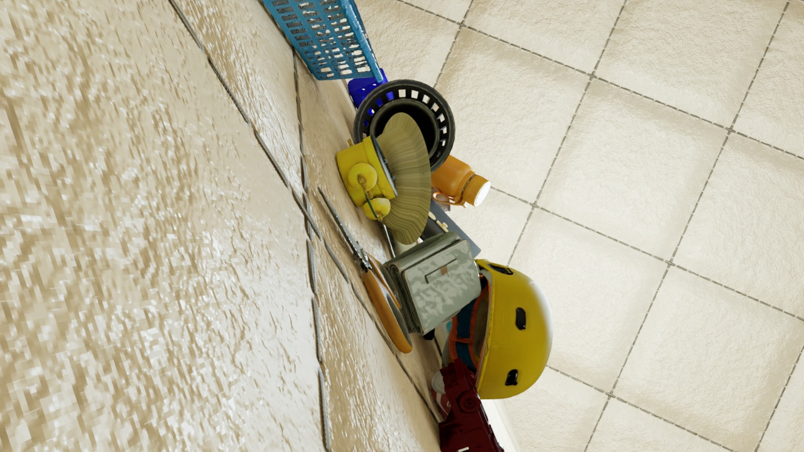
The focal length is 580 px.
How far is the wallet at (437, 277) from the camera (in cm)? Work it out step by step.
Edges: (398, 298), (476, 265)
Real size parallel to the image plane: about 10.7 cm
Size in pixels = sqrt((476 - 398)^2 + (298 - 265)^2) = 85 px
Depth = focal length * real size / size in pixels = 580 * 10.7 / 85 = 73.0 cm
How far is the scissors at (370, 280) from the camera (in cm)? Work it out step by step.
Edges: (323, 192), (399, 350)
Real size parallel to the image plane: about 17.4 cm
Size in pixels = sqrt((399 - 323)^2 + (350 - 192)^2) = 175 px
Depth = focal length * real size / size in pixels = 580 * 17.4 / 175 = 57.7 cm
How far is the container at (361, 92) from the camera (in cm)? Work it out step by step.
Edges: (357, 78), (372, 116)
Real size parallel to the image plane: about 8.6 cm
Size in pixels = sqrt((372 - 357)^2 + (116 - 78)^2) = 41 px
Depth = focal length * real size / size in pixels = 580 * 8.6 / 41 = 121.7 cm
